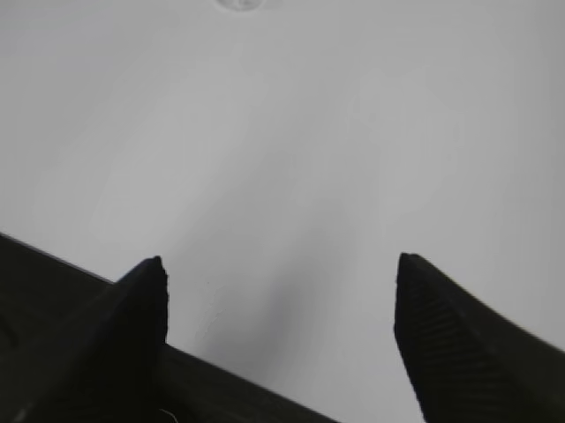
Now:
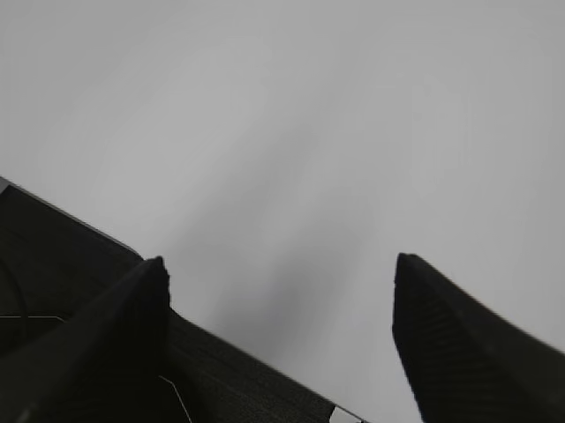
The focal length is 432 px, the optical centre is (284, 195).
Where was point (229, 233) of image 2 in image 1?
[210, 268]
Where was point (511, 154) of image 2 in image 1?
[464, 172]
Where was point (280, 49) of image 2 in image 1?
[246, 94]
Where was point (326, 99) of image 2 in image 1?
[291, 135]
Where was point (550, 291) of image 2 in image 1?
[511, 294]
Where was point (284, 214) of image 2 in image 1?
[260, 245]
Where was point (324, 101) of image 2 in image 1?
[290, 138]
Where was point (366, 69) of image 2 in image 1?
[326, 105]
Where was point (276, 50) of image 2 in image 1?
[242, 95]
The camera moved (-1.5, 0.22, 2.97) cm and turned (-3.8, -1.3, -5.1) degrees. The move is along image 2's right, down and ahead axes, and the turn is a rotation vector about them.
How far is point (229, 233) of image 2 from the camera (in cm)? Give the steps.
Match in image 1: (210, 268)
Lens distortion: small
Without the rotation = (210, 268) rotated by (3.8, 1.3, 5.1) degrees = (216, 232)
Disparity in x = 216 - 229 = -13 px
Pixels from centre = 216 - 284 = -68 px
Depth = (focal length * move right - pixels from centre * move ahead) / disparity = (432 * (-1.5) - (-68) * 2.97) / (-13) = (-648 - (-201.96)) / (-13) = -446.04 / (-13) = 34.3 cm
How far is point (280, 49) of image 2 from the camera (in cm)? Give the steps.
Match in image 1: (246, 94)
Lens distortion: small
Without the rotation = (246, 94) rotated by (3.8, 1.3, 5.1) degrees = (266, 61)
Disparity in x = 266 - 280 = -14 px
Pixels from centre = 266 - 284 = -18 px
Depth = (focal length * move right - pixels from centre * move ahead) / disparity = (432 * (-1.5) - (-18) * 2.97) / (-14) = (-648 - (-53.46)) / (-14) = -594.54 / (-14) = 42.5 cm
